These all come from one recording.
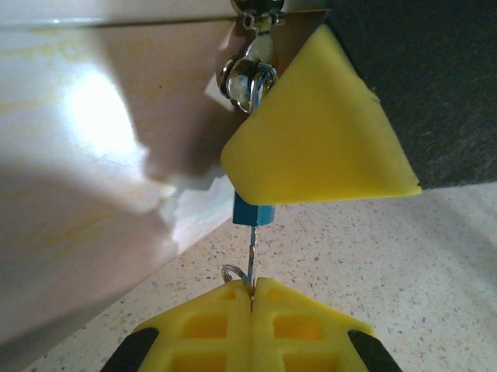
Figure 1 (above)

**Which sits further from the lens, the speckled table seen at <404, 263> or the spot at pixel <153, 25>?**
the speckled table seen at <404, 263>

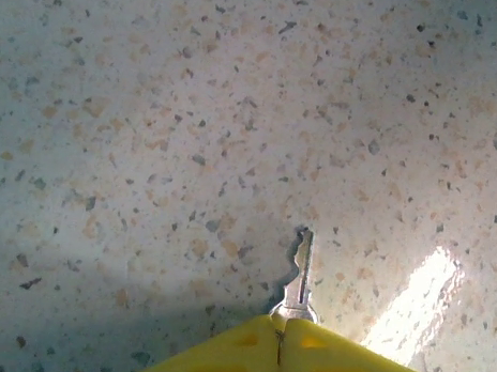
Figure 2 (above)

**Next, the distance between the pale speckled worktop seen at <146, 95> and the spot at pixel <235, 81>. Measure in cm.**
about 2.2 cm

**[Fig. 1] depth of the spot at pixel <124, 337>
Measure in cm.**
about 15.6 cm

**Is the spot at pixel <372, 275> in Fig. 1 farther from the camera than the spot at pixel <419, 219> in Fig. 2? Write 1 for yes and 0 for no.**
1

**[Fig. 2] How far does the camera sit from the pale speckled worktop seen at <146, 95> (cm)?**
about 10.1 cm

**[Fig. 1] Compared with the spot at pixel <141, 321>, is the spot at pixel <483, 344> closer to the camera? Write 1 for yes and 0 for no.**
0

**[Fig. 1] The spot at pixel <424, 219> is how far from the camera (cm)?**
about 33.5 cm

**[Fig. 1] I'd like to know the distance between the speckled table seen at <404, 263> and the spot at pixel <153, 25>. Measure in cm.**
about 29.4 cm

